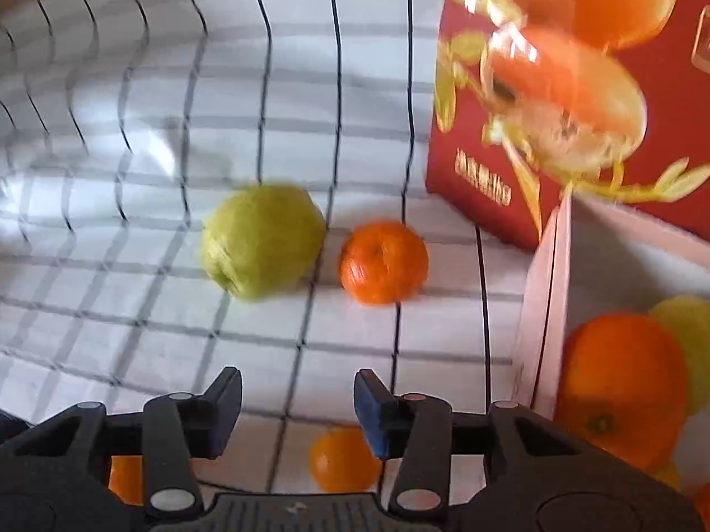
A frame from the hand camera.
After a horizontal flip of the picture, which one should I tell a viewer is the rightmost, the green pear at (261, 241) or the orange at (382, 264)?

the green pear

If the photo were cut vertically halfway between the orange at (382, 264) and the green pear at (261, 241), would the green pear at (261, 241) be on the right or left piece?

left

